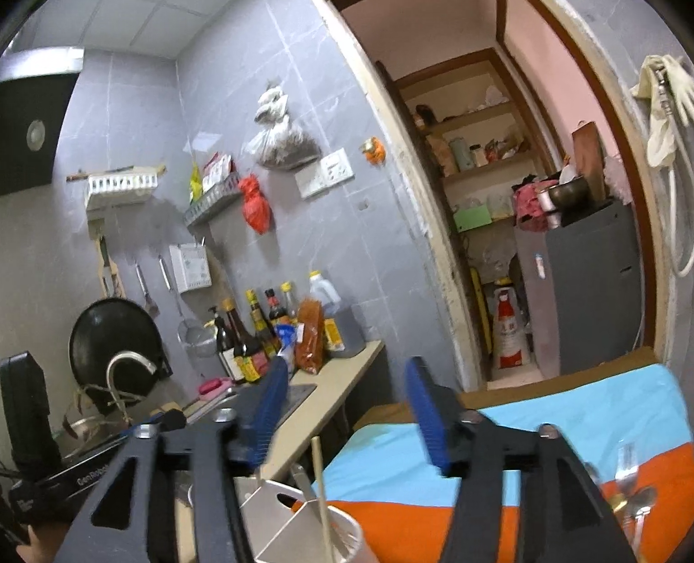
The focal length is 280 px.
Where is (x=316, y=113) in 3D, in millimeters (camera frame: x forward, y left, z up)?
(708, 89, 495)

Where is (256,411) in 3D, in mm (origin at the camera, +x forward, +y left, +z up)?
(82, 30, -43)

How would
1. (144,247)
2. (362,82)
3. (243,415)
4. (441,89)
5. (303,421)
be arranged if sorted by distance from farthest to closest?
(441,89), (144,247), (362,82), (303,421), (243,415)

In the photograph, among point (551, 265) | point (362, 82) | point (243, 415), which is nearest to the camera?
point (243, 415)

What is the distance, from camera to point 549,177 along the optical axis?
1.318m

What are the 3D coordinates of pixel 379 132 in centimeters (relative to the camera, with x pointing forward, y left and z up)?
(66.0, -8.6, 39.6)

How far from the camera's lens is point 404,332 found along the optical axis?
769mm

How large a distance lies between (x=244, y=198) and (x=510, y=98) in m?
1.851

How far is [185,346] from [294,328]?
1.276 feet

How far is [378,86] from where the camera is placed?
0.633 meters

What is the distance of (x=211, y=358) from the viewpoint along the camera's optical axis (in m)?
0.858

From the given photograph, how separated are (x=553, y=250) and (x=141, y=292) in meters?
1.420

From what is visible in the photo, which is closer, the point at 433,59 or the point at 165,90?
the point at 165,90

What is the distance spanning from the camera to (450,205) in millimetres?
1853

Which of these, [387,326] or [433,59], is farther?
[433,59]

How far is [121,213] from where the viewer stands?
2.204 feet

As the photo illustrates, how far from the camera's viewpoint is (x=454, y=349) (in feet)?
2.368

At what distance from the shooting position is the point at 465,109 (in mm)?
1601

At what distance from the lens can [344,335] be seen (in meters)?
0.743

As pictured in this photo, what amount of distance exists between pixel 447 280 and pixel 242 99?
0.917 m

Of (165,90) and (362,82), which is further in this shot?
(165,90)

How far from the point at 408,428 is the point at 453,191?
183.0 cm

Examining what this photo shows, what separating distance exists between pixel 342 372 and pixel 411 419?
31.7 centimetres
